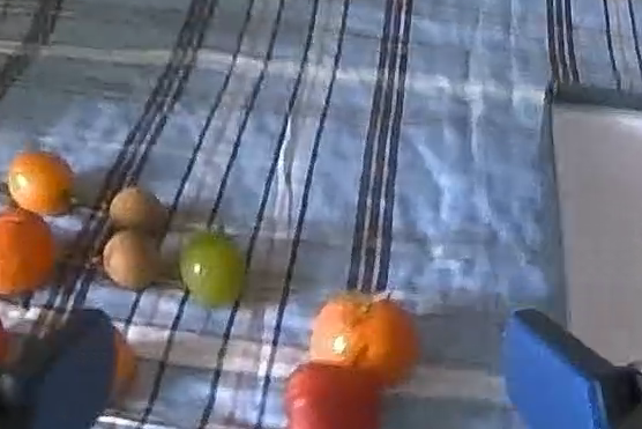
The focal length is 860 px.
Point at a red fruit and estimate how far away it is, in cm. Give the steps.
Position in the image: (330, 404)
Endpoints: (285, 408), (379, 412)
Size in the image = √((379 - 285)² + (412 - 408)²) = 94 px
Physical size ≈ 3.3 cm
Depth = focal length × physical size / size in the image = 860 × 3.3 / 94 = 30.2 cm
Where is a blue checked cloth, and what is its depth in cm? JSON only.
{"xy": [343, 111], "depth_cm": 48.2}
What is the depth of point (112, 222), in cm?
38.6
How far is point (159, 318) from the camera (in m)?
0.348
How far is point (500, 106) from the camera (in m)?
0.485
